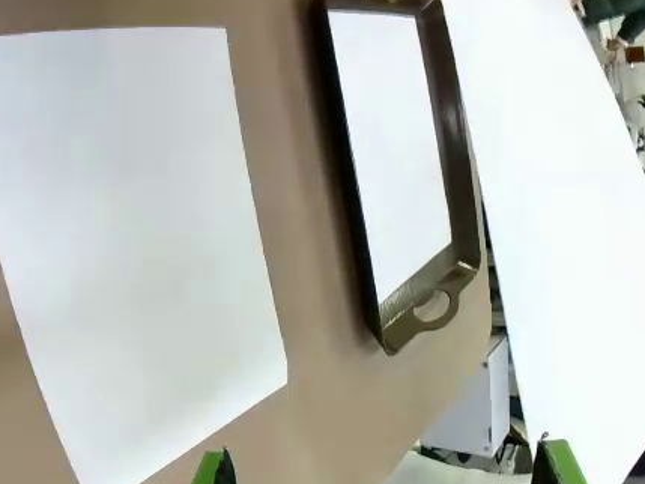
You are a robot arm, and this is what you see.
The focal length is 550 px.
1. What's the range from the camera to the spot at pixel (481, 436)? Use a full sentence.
The camera is separated from the spot at pixel (481, 436) by 2.243 m.
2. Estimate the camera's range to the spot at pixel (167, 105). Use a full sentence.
The z-distance from the camera to the spot at pixel (167, 105) is 0.364 m.
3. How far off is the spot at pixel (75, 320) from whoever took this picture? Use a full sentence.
The picture puts the spot at pixel (75, 320) at a depth of 0.307 m.
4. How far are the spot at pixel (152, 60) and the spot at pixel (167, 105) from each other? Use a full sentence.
The real-world distance between the spot at pixel (152, 60) and the spot at pixel (167, 105) is approximately 0.034 m.
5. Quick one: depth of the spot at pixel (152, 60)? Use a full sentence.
Seen from the camera, the spot at pixel (152, 60) lies at a depth of 0.352 m.
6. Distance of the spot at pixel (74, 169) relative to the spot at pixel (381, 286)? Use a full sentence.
Going straight from the spot at pixel (381, 286) to the spot at pixel (74, 169) covers 0.356 m.
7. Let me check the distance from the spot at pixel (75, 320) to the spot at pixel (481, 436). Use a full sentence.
The straight-line distance between the spot at pixel (75, 320) and the spot at pixel (481, 436) is 2.270 m.
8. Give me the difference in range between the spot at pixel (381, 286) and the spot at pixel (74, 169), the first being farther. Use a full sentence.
The extra depth of the spot at pixel (381, 286) over the spot at pixel (74, 169) is 0.269 m.
